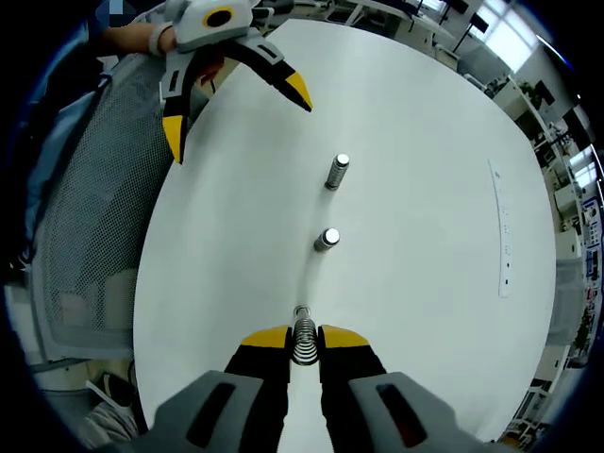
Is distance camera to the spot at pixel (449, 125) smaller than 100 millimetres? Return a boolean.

false

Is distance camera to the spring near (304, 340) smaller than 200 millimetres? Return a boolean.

true

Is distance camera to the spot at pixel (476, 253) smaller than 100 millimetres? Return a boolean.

false

